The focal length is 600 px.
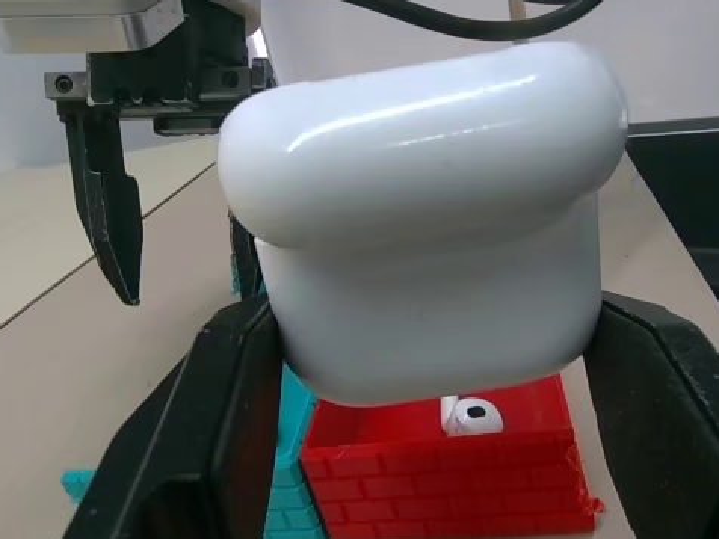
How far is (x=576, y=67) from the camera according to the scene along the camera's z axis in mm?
70

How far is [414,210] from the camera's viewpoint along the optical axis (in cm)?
7.1

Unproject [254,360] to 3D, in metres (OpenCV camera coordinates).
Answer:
(-0.014, 0.012, 0.077)

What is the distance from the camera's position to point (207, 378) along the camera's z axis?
7.0 cm

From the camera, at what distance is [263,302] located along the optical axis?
92 millimetres

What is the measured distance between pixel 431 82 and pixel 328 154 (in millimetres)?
16

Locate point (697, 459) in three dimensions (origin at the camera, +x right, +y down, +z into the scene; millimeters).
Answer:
(36, 20, 62)

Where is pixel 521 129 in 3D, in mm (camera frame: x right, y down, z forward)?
(18, -16, 68)

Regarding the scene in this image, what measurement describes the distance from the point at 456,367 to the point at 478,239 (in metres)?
0.021

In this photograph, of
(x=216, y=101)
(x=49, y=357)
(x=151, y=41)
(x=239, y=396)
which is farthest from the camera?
(x=49, y=357)

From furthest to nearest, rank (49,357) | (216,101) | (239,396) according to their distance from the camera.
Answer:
(49,357)
(216,101)
(239,396)

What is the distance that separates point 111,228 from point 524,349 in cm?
17.9

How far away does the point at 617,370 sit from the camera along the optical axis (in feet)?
0.264

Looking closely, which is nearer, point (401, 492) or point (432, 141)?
point (432, 141)

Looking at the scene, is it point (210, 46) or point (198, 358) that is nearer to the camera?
point (198, 358)

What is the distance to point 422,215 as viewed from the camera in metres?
0.072

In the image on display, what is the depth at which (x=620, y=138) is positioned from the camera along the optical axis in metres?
0.072

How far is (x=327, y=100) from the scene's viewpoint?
7.2cm

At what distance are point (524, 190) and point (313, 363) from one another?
0.041 meters

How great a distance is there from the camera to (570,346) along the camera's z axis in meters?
0.086

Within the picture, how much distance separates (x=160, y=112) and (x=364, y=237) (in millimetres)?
149

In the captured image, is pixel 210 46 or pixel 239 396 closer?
pixel 239 396

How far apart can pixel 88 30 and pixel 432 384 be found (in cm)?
11.0
